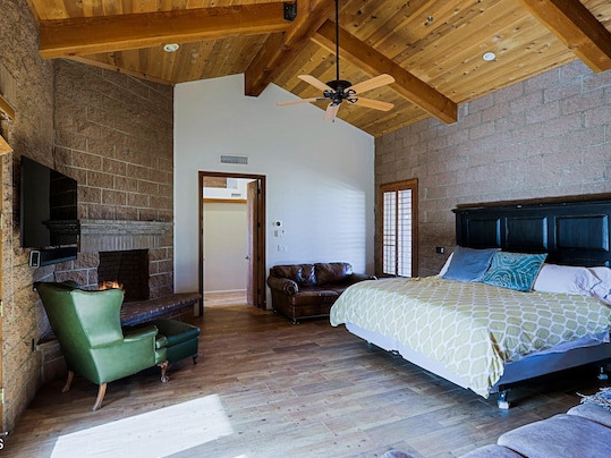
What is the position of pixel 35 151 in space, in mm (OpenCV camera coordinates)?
(-2361, -679, 2994)

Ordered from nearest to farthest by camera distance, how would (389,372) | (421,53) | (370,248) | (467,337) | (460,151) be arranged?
(467,337)
(389,372)
(421,53)
(460,151)
(370,248)

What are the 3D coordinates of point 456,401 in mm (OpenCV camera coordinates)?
(1233, 1422, 3046)

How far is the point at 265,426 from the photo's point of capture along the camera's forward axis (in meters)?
2.59

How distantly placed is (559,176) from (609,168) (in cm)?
48

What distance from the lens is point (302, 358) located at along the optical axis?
395cm

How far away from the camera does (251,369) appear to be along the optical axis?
3.62 m

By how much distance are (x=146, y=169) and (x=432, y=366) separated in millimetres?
4302

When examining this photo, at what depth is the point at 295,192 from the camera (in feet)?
21.2

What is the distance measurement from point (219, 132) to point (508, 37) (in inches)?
162

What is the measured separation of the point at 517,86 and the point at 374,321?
3.44 m

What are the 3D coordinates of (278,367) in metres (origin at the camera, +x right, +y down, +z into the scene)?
(-0.29, 1.42, 3.67)

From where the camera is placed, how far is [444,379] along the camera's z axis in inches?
134

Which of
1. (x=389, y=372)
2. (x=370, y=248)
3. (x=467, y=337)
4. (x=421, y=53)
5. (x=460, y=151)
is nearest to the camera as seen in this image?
(x=467, y=337)

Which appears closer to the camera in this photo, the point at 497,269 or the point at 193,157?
the point at 497,269

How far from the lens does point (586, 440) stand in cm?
149

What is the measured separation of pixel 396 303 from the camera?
11.7 ft

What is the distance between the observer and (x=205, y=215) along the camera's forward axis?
753 cm

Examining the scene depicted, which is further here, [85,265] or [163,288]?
[163,288]

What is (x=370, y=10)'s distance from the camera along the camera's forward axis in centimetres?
397

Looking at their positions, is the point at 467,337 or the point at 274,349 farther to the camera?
the point at 274,349

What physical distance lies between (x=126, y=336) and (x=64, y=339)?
0.49m

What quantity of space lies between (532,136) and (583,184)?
824 millimetres
